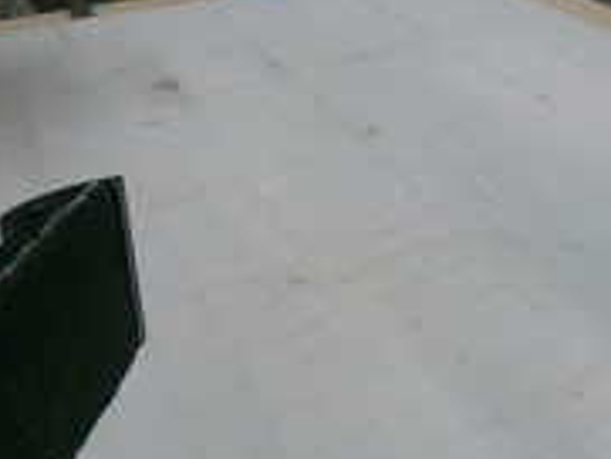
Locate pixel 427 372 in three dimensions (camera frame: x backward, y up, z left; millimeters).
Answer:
(-273, -53, -46)

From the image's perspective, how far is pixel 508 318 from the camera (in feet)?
0.958

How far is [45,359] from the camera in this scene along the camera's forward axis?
75 millimetres

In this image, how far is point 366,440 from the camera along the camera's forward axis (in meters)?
0.252

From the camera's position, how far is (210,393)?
27.7 centimetres

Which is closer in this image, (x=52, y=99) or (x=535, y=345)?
(x=535, y=345)

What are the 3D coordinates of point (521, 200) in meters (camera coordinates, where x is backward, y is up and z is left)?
(-0.362, 0.014, -0.110)

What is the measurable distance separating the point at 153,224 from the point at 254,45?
9.69 inches

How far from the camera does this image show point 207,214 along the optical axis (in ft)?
1.234

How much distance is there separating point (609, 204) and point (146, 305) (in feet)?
0.734

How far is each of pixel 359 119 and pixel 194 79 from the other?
13.7cm

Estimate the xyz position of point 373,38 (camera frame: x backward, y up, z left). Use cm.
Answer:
(-56.7, 15.0, -5.4)

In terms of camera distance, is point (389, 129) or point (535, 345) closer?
point (535, 345)

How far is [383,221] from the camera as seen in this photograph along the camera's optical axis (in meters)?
0.357

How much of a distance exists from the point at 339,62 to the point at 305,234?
0.218 meters

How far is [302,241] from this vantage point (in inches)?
13.74

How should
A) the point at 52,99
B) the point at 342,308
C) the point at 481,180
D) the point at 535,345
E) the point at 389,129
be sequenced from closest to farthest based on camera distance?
the point at 535,345
the point at 342,308
the point at 481,180
the point at 389,129
the point at 52,99

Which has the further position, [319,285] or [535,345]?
[319,285]

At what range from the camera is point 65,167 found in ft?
1.400

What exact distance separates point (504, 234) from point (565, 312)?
58 mm

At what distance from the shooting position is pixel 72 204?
8.1cm

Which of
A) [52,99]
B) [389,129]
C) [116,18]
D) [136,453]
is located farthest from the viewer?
[116,18]

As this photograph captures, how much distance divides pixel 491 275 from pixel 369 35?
31.6 centimetres
